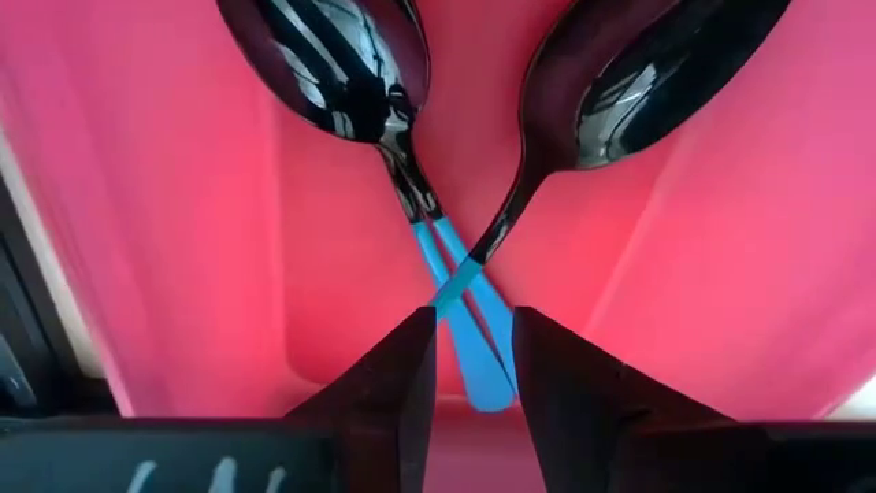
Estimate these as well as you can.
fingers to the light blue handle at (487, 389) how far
0.069m

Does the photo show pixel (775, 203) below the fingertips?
No

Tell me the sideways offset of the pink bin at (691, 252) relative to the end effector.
Right 0.069m

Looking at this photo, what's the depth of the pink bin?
0.140m

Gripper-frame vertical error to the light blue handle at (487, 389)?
Down 0.052m

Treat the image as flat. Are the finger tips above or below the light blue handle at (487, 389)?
Above

